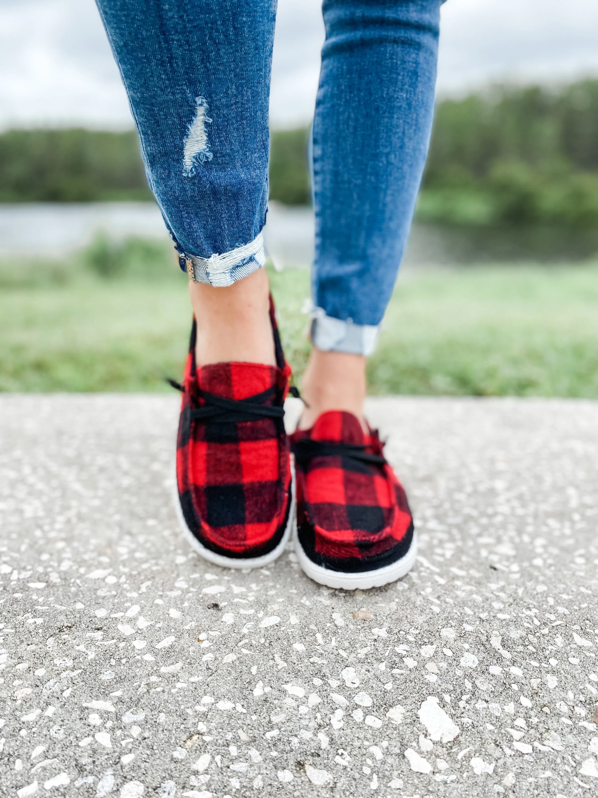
### Range to the shoelace bow at [234, 407], in centimetres?
Its depth is about 64.9 centimeters.

### Can you estimate how far the pair of shoes at [268, 486] is from the red and black plaid shoe at [235, 460], in centimetres?
Somewhere around 3.5 centimeters.

### Give the depth of pixel [462, 551] relative to the camera. Give it in centimetres.
About 67.2 centimeters from the camera.

### Pixel [342, 494] is further than pixel [259, 4] by how much, in centimetres?
Looks like 14.4 centimeters.

### i need the depth for the pair of shoes
Give it in centimetres.
The depth is 65.0 centimeters.

### What depth does the camera see the red and black plaid shoe at [235, 460] at, in centimetres?
65.2 centimeters.

### Check whether the distance from the camera to pixel [335, 542] exceeds 30 centimeters.
yes

